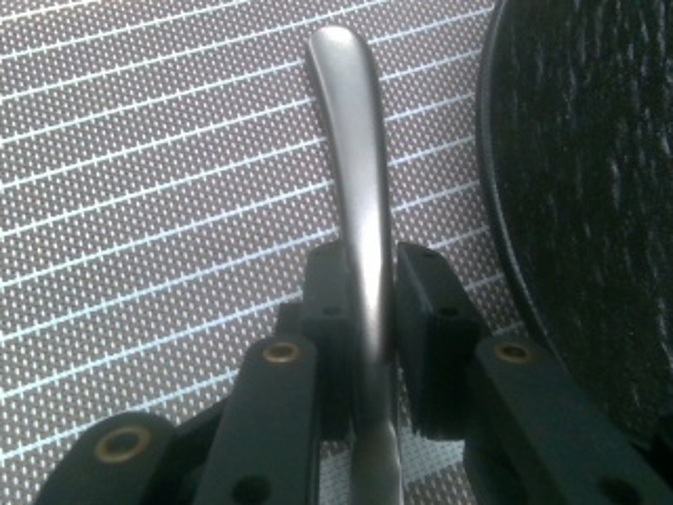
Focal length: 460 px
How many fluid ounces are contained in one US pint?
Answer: 16 fluid ounces
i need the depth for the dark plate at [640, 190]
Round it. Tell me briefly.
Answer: About 11 centimetres.
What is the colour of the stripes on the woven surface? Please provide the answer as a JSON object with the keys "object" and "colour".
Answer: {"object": "stripes", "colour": "white"}
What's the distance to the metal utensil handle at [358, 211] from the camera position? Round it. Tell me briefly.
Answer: 10 centimetres from the camera.
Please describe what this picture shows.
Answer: A robotic gripper with dark jaws is positioned around a shiny metal utensil handle on a striped woven mat, with the edge of a round, dark, plate-like object to the right.
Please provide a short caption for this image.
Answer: Gripper at a utensil handle
